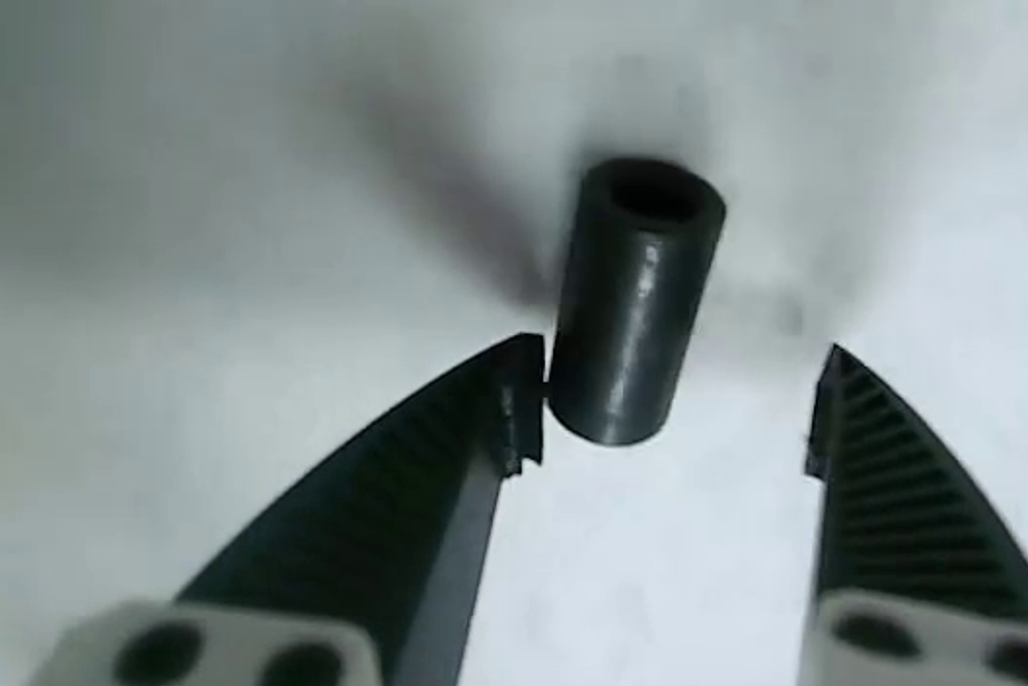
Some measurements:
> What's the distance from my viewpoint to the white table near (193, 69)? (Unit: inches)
5.1 in
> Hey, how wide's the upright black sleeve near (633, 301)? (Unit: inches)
0.8 in
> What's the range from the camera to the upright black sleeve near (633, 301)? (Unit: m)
0.130 m
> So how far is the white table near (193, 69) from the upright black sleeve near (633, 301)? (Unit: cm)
7.3 cm
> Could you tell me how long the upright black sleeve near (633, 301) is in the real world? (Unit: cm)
4.6 cm
